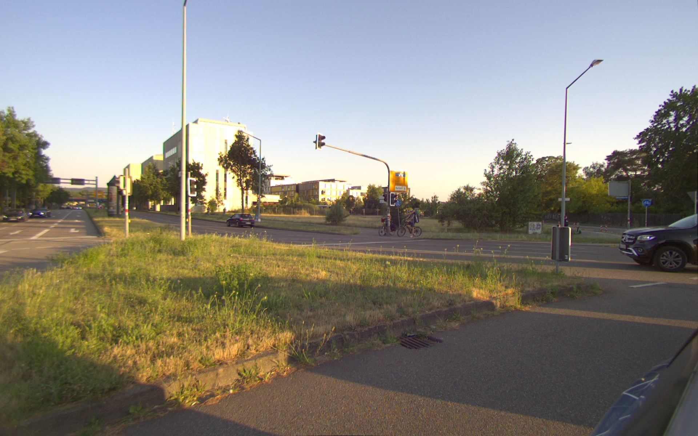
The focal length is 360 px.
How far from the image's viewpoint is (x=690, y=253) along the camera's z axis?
10174 mm

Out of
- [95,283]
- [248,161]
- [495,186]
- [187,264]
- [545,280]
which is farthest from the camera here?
[248,161]

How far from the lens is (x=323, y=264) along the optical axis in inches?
341

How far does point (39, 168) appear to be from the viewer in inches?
1842

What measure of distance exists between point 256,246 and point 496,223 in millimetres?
25608

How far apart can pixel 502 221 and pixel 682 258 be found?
21.5 meters

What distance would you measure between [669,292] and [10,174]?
6589 cm

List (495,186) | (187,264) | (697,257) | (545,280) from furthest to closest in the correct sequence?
(495,186) > (697,257) > (187,264) > (545,280)

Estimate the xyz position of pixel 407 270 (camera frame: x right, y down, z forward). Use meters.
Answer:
(1.35, 1.17, 7.73)

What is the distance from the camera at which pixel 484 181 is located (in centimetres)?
3190

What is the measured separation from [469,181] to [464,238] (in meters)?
10.4

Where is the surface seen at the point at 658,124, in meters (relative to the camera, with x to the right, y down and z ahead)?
(45.87, -12.64, 52.66)

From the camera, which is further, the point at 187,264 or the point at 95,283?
the point at 187,264

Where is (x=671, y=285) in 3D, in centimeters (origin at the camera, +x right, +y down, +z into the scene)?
(714, 150, 789)

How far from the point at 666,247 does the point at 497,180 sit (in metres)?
20.7

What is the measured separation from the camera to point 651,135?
56683 millimetres

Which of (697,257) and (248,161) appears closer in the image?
(697,257)

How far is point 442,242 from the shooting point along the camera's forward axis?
19.9 meters

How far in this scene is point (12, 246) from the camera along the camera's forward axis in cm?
1496

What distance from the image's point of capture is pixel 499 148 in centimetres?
3190

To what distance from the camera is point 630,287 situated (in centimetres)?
758

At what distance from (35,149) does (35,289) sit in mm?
54070

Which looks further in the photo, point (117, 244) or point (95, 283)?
point (117, 244)
